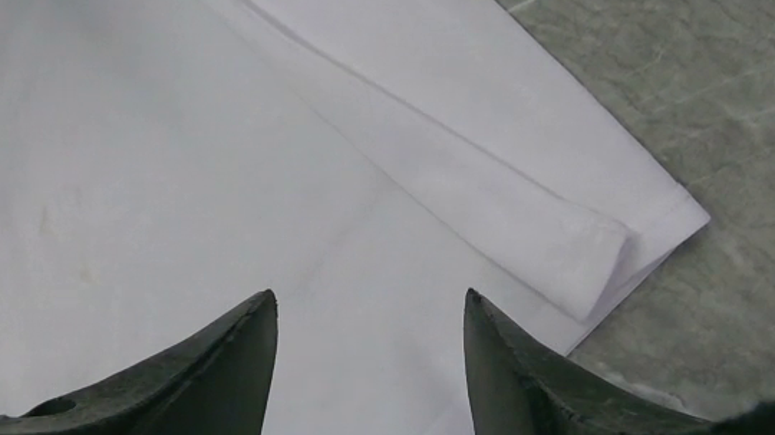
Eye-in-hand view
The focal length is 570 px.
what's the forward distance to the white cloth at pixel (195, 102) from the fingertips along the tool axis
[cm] 15 cm
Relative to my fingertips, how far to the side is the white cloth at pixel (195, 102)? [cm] left by 9 cm
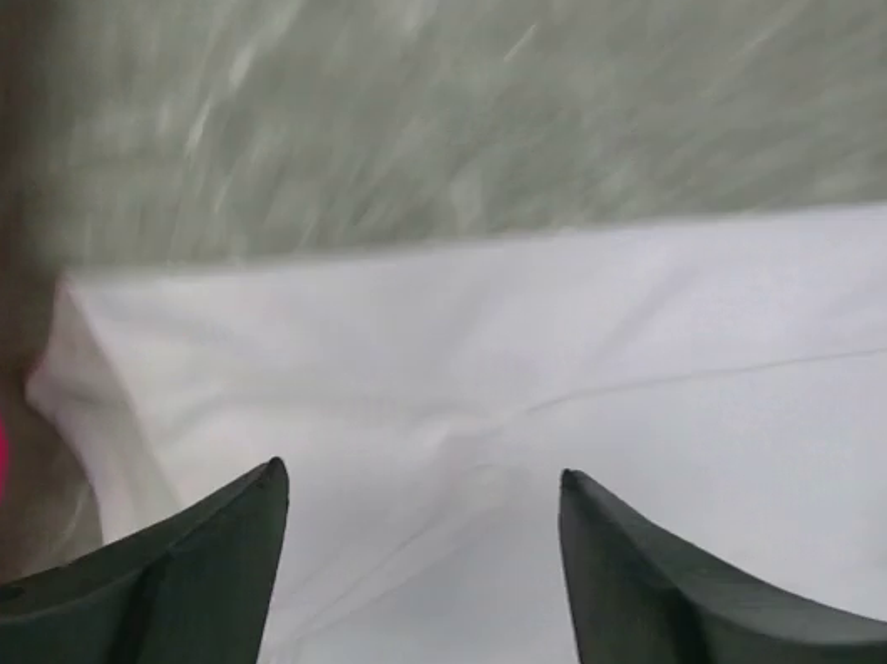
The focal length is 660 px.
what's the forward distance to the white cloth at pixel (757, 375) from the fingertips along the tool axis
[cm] 20 cm
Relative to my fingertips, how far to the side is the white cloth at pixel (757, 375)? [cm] right by 20 cm
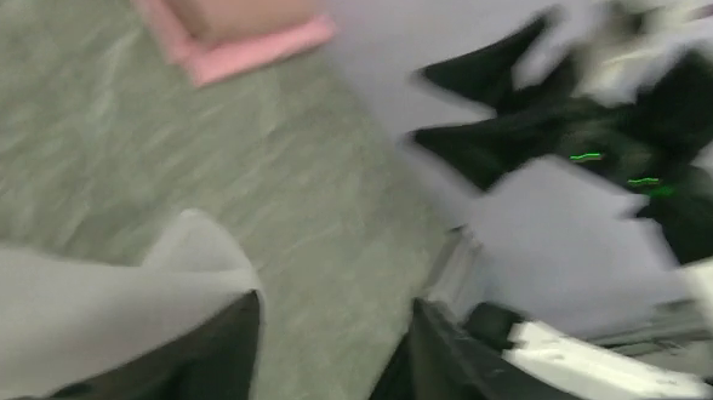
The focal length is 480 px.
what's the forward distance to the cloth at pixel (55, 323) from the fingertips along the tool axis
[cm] 11 cm
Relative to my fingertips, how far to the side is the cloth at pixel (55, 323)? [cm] left by 23 cm
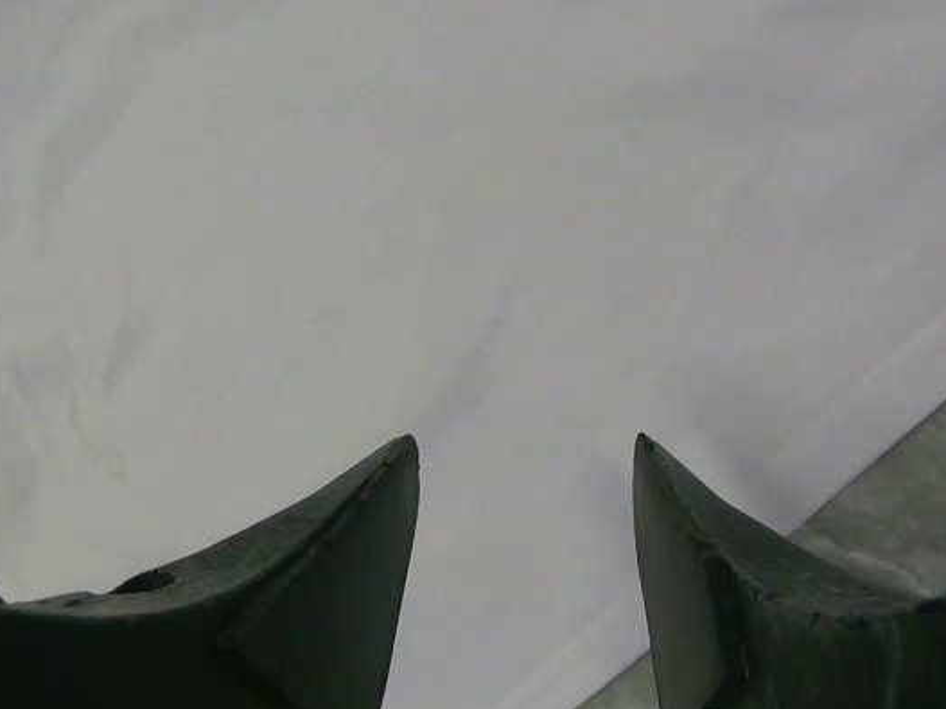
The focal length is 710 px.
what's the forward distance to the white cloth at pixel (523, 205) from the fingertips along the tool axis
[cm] 10 cm
